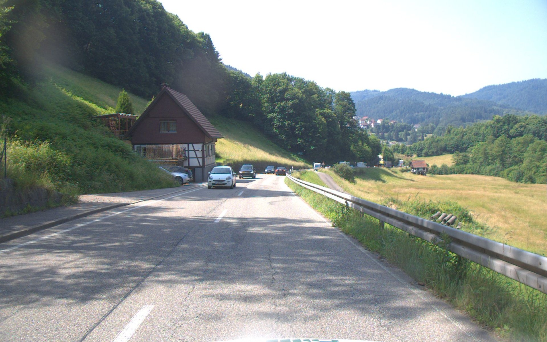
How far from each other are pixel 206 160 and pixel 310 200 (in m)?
26.1

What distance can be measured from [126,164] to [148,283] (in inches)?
884

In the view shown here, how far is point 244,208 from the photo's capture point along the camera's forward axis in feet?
56.6

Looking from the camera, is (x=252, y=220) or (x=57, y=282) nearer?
(x=57, y=282)

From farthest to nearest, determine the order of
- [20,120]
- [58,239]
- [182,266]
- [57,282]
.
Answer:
[20,120]
[58,239]
[182,266]
[57,282]

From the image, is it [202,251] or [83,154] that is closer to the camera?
[202,251]

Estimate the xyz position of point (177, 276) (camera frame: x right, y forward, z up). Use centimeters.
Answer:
(-146, 663, -148)

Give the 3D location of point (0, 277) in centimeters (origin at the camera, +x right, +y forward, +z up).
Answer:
(-389, 646, -146)

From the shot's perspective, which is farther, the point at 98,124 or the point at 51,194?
the point at 98,124

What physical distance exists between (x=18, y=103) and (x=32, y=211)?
65.1 feet

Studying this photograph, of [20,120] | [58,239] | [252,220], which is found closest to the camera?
[58,239]

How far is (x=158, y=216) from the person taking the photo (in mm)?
14123

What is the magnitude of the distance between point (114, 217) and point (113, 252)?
5564 mm

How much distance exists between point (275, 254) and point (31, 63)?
101 ft

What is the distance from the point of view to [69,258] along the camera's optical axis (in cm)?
782

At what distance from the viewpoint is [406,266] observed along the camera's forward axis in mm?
7099

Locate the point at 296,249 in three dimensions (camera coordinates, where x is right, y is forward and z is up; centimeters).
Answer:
(35, 876, -148)

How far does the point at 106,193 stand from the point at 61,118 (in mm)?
13315

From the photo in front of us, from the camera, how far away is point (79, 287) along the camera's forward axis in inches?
234

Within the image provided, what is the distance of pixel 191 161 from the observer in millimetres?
43428

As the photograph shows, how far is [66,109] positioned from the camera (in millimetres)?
38595

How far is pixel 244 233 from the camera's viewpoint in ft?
35.6

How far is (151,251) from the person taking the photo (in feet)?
27.6
